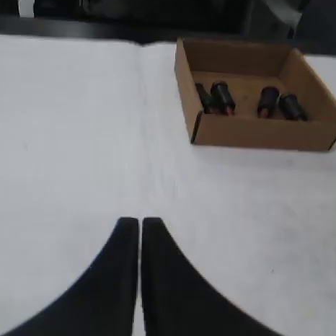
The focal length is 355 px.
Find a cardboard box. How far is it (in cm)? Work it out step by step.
Position in the image: (262, 134)
Endpoints: (179, 91), (335, 99)
Apparent size = √((335 − 179)² + (99 − 91)²) = 156 px
Actual size ≈ 16.4 cm
Depth = focal length × actual size / apparent size = 355 × 16.4 / 156 = 37.3 cm
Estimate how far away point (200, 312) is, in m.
0.066
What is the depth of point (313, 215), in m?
0.309
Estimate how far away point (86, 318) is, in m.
0.063
